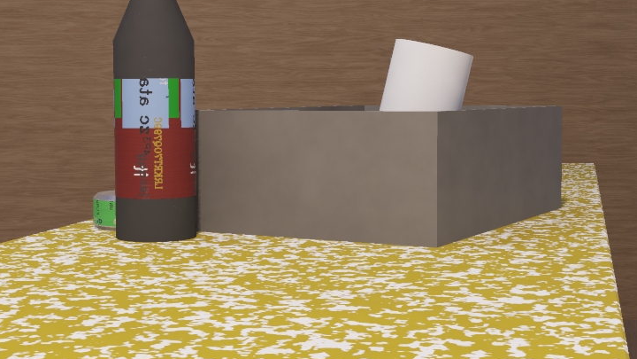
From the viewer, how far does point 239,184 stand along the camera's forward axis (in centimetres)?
108.9

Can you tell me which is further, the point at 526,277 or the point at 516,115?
the point at 516,115

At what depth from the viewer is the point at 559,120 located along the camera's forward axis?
1310 millimetres

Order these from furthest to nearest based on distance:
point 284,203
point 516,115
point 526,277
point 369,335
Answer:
point 516,115, point 284,203, point 526,277, point 369,335

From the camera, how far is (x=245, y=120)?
1080 millimetres

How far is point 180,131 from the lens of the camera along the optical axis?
103.9 centimetres

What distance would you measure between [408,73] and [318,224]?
0.167m

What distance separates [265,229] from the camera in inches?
42.43

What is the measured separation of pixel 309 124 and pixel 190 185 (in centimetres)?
12.5

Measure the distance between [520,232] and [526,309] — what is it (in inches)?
15.49

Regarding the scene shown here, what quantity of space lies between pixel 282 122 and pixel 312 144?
3.8 centimetres

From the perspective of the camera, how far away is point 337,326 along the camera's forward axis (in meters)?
0.662

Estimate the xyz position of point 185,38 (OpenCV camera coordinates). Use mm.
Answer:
(-123, -130, 1040)

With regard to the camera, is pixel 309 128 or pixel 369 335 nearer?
pixel 369 335

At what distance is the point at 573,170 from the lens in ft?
6.395

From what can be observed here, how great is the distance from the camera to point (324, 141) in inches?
40.97

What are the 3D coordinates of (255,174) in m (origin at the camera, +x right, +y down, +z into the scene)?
(-0.061, -0.005, 1.079)
